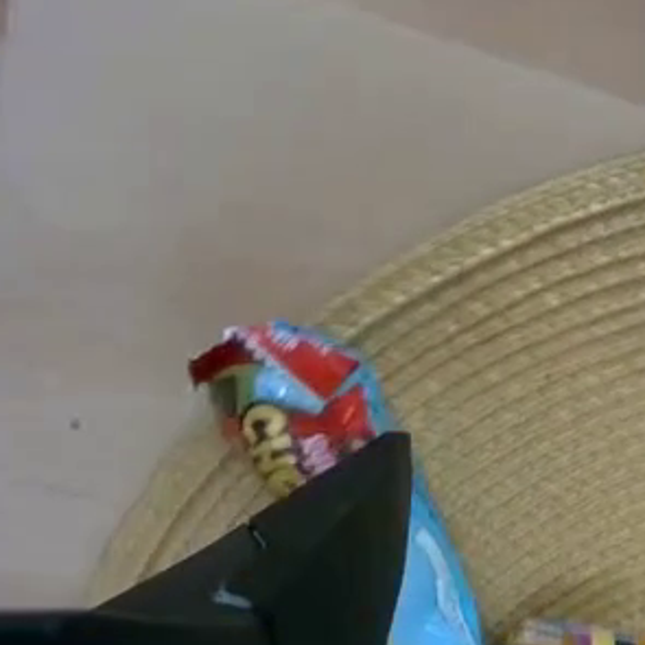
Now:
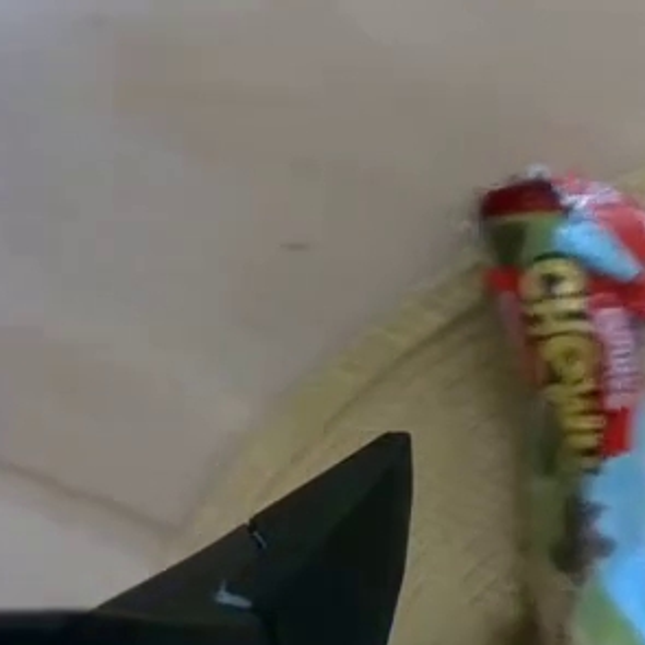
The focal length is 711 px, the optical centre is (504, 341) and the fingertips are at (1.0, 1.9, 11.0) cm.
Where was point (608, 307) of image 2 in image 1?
[311, 436]
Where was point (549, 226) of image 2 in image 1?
[251, 376]
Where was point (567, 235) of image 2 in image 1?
[265, 382]
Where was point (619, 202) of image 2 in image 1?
[298, 345]
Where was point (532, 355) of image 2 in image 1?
[275, 480]
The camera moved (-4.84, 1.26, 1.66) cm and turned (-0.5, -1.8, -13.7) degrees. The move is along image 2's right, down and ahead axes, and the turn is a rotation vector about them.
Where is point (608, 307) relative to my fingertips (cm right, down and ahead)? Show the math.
Same point in image 1: (311, 436)
Lens distortion: small
With the camera's turn undone = (311, 436) rotated by (0.5, 1.8, 13.7) degrees = (319, 384)
Shift in x = 319 - 608 = -289 px
Pixels from centre = 319 - 504 = -185 px
Depth = (focal length * move right - pixels from centre * move ahead) / shift = (711 * (-4.84) - (-185) * 1.66) / (-289) = (-3441.24 - (-307.1)) / (-289) = -3134.14 / (-289) = 10.8 cm
Right of the camera = (x - centre x) * depth / focal length = (608 - 504) * 10.8 / 711 = 1.6 cm
Down from the camera = (y - centre y) * depth / focal length = (307 - 341) * 10.8 / 711 = -0.5 cm
Offset = (right, down, depth) - fingertips = (1.6, -0.5, 10.8) - (1.0, 1.9, 11.0) = (0.6, -2.4, -0.2) cm
Is that point where the fingertips would close? no
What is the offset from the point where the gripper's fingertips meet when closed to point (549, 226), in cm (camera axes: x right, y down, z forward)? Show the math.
Same point in image 1: (251, 376)
Lens distortion: small
With the camera's turn undone = (251, 376) rotated by (0.5, 1.8, 13.7) degrees = (275, 312)
Shift in x = 275 - 549 = -274 px
Pixels from centre = 275 - 504 = -229 px
Depth = (focal length * move right - pixels from centre * move ahead) / shift = (711 * (-4.84) - (-229) * 1.66) / (-274) = (-3441.24 - (-380.14)) / (-274) = -3061.1 / (-274) = 11.2 cm
Right of the camera = (x - centre x) * depth / focal length = (549 - 504) * 11.2 / 711 = 0.7 cm
Down from the camera = (y - centre y) * depth / focal length = (226 - 341) * 11.2 / 711 = -1.8 cm
Offset = (right, down, depth) - fingertips = (0.7, -1.8, 11.2) - (1.0, 1.9, 11.0) = (-0.3, -3.7, 0.2) cm
Is that point where the fingertips would close? no
